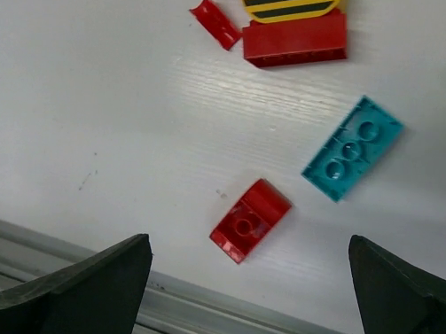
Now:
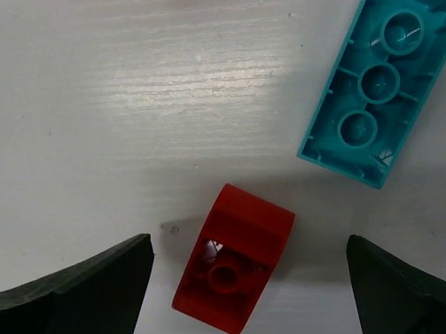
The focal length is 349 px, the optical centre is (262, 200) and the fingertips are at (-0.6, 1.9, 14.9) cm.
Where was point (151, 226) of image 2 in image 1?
[210, 189]
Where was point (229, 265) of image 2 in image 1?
[247, 221]
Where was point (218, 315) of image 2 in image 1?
[233, 248]
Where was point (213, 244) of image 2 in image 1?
[243, 207]
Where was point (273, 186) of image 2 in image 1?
[285, 186]
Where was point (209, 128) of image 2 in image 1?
[260, 145]
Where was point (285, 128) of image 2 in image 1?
[300, 158]
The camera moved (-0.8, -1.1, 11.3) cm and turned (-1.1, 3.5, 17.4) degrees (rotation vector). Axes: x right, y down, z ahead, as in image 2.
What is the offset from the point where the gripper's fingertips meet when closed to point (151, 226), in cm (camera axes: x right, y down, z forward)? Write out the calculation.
In image 1: (210, 189)
Lens distortion: small
Without the rotation = (210, 189) rotated by (1.1, -3.5, -17.4) degrees = (186, 202)
Shift in x = 186 - 151 = 35 px
Pixels from centre = 186 - 262 = -76 px
Depth = (focal length · move right - pixels from centre · move ahead) / shift = (349 · (-0.8) - (-76) · 11.3) / 35 = (-279.2 - (-858.8)) / 35 = 579.6 / 35 = 16.6 cm
Right of the camera = (x - centre x) · depth / focal length = (151 - 262) · 16.6 / 349 = -5.3 cm
Down from the camera = (y - centre y) · depth / focal length = (226 - 200) · 16.6 / 349 = 1.2 cm
Offset = (right, down, depth) - fingertips = (-5.3, 1.2, 16.6) - (-0.6, 1.9, 14.9) = (-4.7, -0.7, 1.7) cm
Between the fingers? no
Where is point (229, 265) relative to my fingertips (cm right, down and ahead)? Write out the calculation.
In image 1: (247, 221)
Lens distortion: small
Without the rotation = (247, 221) rotated by (1.1, -3.5, -17.4) degrees = (232, 221)
Shift in y = 221 - 265 = -44 px
Pixels from centre = 221 - 200 = 21 px
Depth = (focal length · move down - pixels from centre · move ahead) / shift = (349 · (-1.1) - 21 · 11.3) / (-44) = (-383.9 - 237.3) / (-44) = -621.2 / (-44) = 14.1 cm
Right of the camera = (x - centre x) · depth / focal length = (229 - 262) · 14.1 / 349 = -1.3 cm
Down from the camera = (y - centre y) · depth / focal length = (265 - 200) · 14.1 / 349 = 2.6 cm
Offset = (right, down, depth) - fingertips = (-1.3, 2.6, 14.1) - (-0.6, 1.9, 14.9) = (-0.7, 0.7, -0.8) cm
Between the fingers? yes
